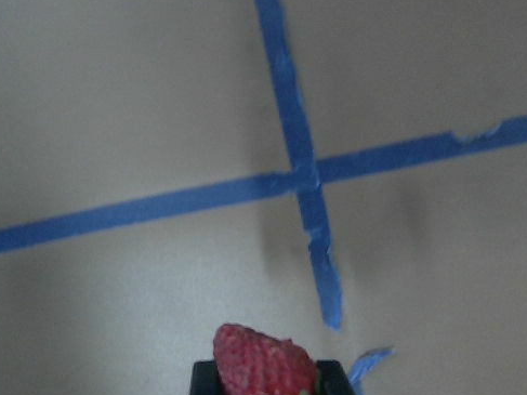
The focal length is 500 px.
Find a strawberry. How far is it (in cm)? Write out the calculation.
Location: (268, 374)
Endpoints: (223, 392), (318, 385)
Size in the image = sqrt((318 - 223)**2 + (392 - 385)**2) = 95 px
Real size ~ 2.5 cm
Distance = focal length * real size / size in the image = 500 * 2.5 / 95 = 13.2 cm
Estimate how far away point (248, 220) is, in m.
0.19
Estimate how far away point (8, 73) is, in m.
0.20
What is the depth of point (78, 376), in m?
0.22
